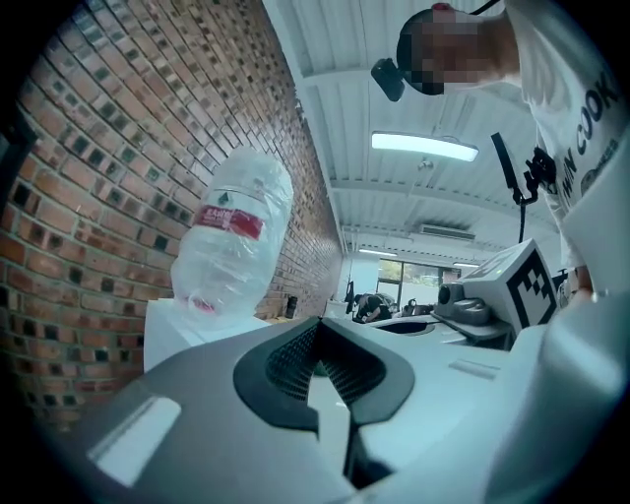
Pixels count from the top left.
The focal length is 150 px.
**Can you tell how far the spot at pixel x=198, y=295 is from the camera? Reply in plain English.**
It's about 24.1 cm away.

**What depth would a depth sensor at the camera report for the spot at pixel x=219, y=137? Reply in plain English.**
About 47.8 cm.

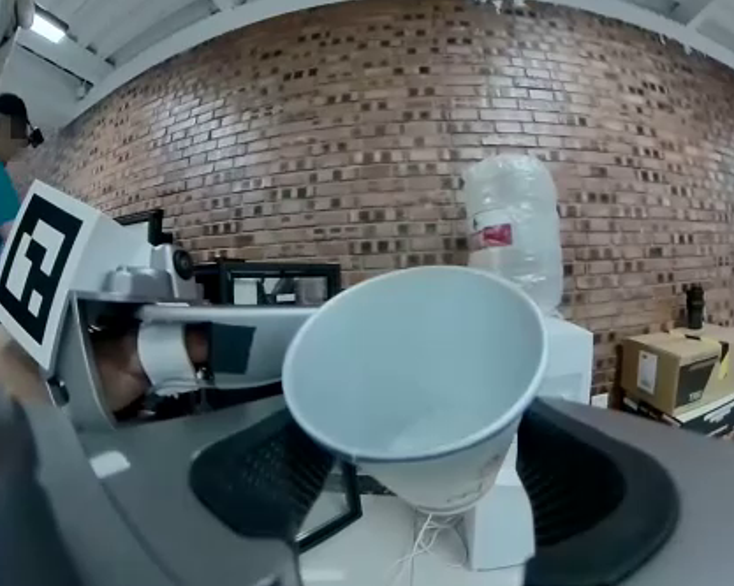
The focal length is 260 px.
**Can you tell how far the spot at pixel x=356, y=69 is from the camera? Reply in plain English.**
It's about 97.1 cm away.

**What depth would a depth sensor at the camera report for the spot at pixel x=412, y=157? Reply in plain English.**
About 94.9 cm.

